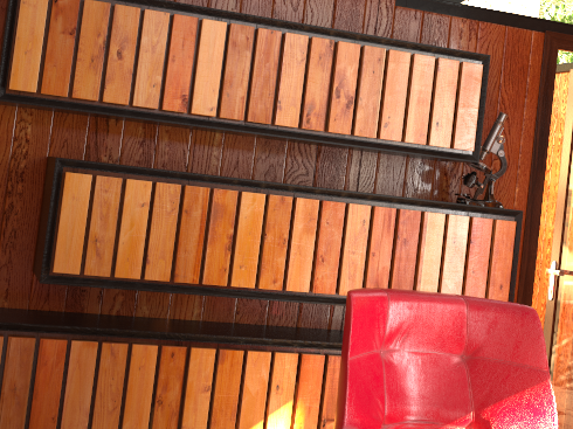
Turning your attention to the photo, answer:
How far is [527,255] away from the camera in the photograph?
13.4 feet

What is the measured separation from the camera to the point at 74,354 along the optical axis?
3.28m

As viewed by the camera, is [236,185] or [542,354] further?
[236,185]

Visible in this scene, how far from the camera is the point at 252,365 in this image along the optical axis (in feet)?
11.3

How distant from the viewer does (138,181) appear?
10.8 feet

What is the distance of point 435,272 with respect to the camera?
11.9ft

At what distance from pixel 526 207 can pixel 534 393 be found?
147 centimetres

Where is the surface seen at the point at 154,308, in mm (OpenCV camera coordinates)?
(-455, 321, 3667)

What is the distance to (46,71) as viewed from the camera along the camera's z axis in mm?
3196

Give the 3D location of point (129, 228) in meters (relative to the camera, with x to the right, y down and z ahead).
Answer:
(-0.49, 0.04, 3.30)

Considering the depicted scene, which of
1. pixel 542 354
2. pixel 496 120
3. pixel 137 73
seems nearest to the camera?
pixel 542 354

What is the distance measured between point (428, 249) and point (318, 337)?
49 cm

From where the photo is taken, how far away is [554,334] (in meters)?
4.88

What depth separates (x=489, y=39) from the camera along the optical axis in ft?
13.1

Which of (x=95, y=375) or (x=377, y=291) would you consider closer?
(x=377, y=291)

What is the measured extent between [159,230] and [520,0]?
1756 millimetres

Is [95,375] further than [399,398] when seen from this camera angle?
Yes

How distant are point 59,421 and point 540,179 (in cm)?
203

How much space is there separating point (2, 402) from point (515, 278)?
5.85 ft

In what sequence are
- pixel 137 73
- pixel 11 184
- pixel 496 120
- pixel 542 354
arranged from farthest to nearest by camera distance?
1. pixel 496 120
2. pixel 11 184
3. pixel 137 73
4. pixel 542 354

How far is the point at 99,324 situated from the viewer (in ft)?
11.1

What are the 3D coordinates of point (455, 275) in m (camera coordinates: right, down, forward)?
(0.59, 0.21, 3.65)

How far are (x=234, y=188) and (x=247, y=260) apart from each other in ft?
0.78
